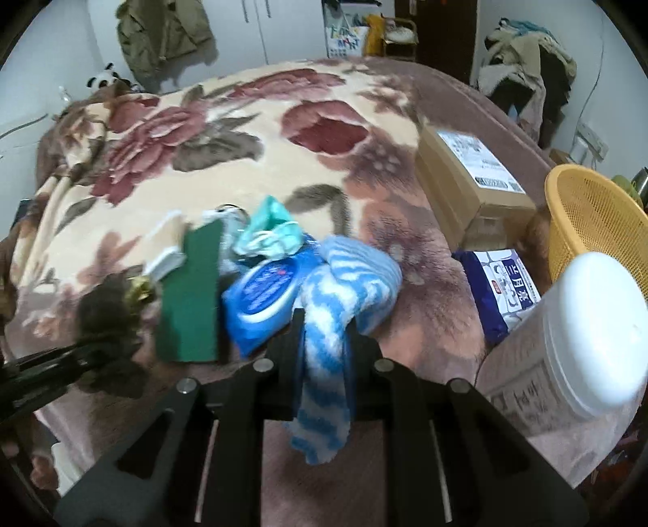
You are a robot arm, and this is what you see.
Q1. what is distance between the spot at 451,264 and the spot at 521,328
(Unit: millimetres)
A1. 123 millimetres.

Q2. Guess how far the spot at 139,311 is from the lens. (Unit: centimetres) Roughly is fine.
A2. 25 centimetres.

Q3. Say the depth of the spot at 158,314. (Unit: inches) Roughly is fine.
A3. 10 inches.

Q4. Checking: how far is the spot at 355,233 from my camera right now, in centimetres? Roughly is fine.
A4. 27 centimetres.

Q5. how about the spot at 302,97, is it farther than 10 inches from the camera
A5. Yes.

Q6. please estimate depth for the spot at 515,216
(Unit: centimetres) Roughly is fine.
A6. 20 centimetres.

